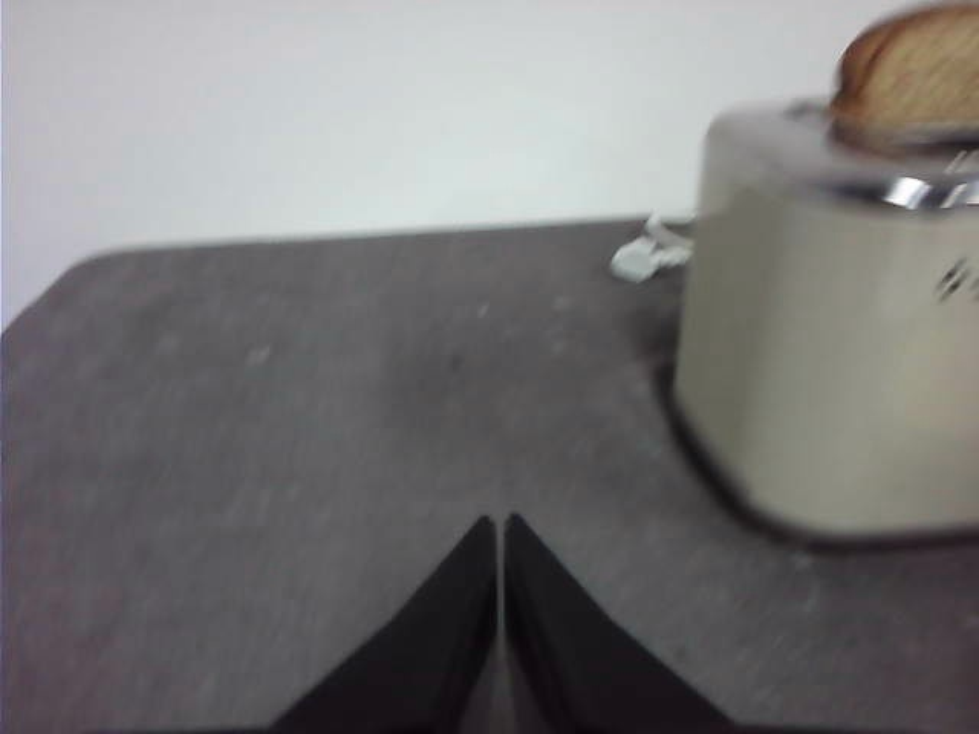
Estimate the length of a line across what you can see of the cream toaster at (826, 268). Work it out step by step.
Actual size ~ 19.5 cm
Edges: (826, 110), (826, 534)
Apparent size = 534 - 110 = 424 px
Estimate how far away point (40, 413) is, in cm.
44.9
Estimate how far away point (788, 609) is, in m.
0.305
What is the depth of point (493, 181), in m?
0.722
